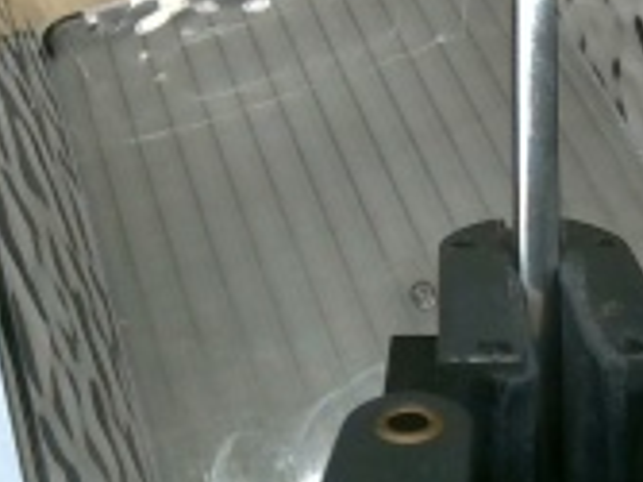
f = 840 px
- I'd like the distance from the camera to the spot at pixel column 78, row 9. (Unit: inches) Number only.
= 10.6
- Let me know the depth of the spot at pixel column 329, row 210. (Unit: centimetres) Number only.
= 22.9
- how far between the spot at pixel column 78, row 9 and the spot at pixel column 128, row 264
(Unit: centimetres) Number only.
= 9.0
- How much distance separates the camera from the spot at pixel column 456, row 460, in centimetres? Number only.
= 6.7
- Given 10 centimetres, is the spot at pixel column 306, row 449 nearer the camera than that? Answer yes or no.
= No.
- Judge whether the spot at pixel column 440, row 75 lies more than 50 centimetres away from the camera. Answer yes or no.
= No.
